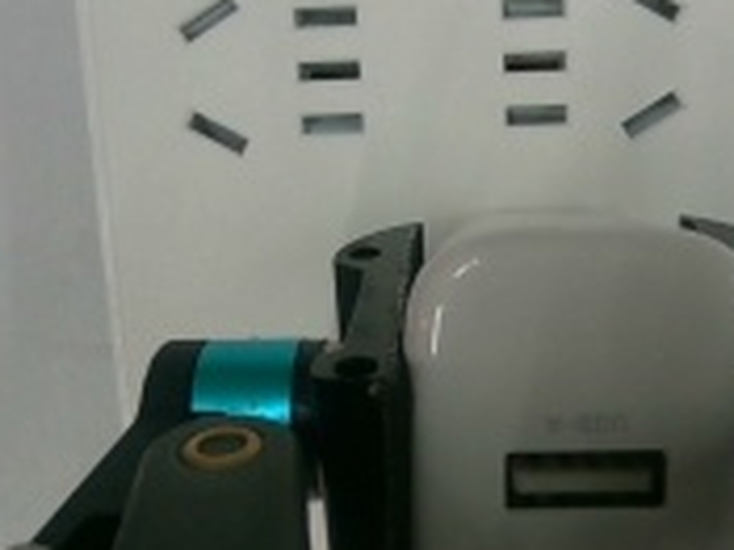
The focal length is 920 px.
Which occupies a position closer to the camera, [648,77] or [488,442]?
[488,442]

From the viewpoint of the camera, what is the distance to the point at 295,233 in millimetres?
118

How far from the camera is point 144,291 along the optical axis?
12.2 cm

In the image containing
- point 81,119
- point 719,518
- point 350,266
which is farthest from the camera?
point 81,119

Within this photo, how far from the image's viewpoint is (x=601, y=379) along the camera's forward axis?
79mm

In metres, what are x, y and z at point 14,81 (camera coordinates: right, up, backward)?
(-0.054, 0.029, -0.151)

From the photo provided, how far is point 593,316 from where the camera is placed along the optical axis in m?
0.079

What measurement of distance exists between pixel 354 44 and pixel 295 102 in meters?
0.010

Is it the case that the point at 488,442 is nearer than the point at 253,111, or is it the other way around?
the point at 488,442

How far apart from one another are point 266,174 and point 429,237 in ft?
0.072

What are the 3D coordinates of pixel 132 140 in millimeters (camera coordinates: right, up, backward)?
(-29, 16, -120)

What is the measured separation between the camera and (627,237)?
0.079 m

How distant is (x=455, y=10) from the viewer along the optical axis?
0.113 meters

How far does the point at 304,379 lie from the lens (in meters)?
0.083

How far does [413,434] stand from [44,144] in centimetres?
9.5

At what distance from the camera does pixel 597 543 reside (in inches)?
3.16

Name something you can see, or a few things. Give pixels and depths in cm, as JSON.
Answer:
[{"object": "power strip", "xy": [429, 81], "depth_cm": 11.4}]
